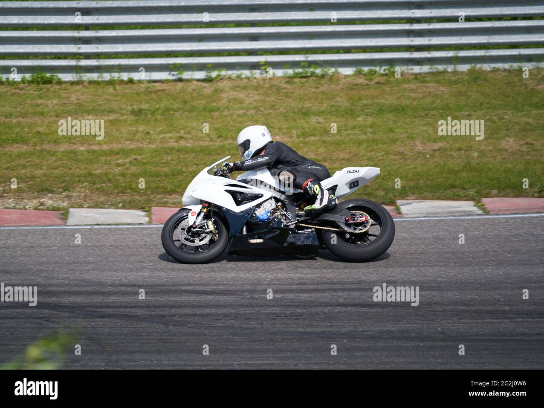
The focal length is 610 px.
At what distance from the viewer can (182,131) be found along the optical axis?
10855 millimetres

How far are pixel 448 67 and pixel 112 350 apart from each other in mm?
9954

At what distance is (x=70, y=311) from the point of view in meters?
5.25

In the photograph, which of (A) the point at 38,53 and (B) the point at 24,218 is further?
(A) the point at 38,53

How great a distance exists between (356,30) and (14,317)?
29.5 feet

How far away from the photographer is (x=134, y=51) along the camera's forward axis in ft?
39.4

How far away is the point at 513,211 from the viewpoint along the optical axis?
26.7 feet

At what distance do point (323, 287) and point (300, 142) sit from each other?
510 cm

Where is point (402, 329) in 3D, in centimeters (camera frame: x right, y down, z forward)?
(102, 98, 473)

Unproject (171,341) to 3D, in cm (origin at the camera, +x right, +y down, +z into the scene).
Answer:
(-76, 104, 460)

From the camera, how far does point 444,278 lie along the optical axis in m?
5.88

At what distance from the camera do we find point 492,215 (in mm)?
8024

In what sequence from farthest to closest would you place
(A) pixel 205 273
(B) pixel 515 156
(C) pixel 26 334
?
(B) pixel 515 156 → (A) pixel 205 273 → (C) pixel 26 334

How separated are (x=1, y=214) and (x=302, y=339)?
5702 millimetres

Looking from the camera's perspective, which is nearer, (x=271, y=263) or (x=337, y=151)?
(x=271, y=263)

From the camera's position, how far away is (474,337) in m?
4.55

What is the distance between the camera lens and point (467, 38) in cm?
1212

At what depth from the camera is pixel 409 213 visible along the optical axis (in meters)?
8.23

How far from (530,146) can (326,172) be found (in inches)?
202

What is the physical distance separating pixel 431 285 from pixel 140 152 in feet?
20.0

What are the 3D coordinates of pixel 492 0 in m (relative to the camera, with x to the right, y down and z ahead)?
(4.41, -4.08, 12.15)

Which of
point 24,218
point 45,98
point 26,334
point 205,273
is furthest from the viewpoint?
point 45,98
